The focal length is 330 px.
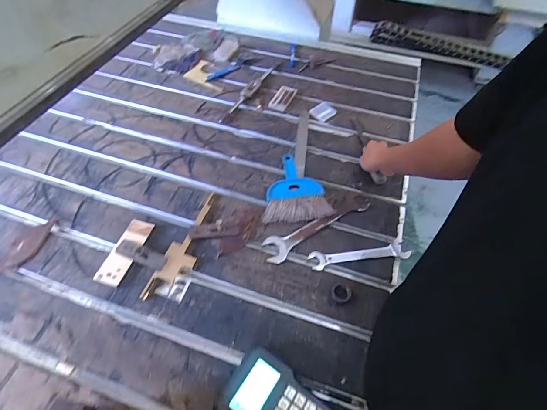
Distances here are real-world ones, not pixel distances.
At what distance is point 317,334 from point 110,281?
37.1cm

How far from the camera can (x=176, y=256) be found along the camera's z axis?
2.010 ft

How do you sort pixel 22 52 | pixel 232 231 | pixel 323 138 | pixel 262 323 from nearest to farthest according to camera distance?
1. pixel 22 52
2. pixel 262 323
3. pixel 232 231
4. pixel 323 138

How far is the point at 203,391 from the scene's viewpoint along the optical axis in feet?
1.63

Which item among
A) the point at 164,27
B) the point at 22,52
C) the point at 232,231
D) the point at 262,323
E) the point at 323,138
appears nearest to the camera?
the point at 22,52

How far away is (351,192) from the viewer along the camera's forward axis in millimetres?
725

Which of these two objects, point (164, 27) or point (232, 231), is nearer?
point (232, 231)

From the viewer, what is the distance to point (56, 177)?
0.73 meters

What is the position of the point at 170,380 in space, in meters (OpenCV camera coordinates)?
(-0.156, 0.263, 0.510)

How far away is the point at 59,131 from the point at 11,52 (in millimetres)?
570

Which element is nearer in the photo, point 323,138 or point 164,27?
point 323,138

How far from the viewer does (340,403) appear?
0.50 meters

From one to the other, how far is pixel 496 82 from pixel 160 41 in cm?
108.8

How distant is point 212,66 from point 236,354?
82.9 centimetres

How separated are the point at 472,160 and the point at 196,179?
53.3 centimetres

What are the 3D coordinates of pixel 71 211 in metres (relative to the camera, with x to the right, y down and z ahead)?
(-0.419, 0.012, 0.680)

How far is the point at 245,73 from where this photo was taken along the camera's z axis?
98.8cm

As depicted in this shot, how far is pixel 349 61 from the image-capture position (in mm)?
1037

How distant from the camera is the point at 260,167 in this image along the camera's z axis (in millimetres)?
764

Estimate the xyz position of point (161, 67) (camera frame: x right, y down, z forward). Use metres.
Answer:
(-0.338, -0.415, 0.968)

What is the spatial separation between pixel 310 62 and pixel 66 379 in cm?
99.5

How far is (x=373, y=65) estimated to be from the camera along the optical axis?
1.04 m

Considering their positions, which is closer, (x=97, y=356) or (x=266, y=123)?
(x=97, y=356)
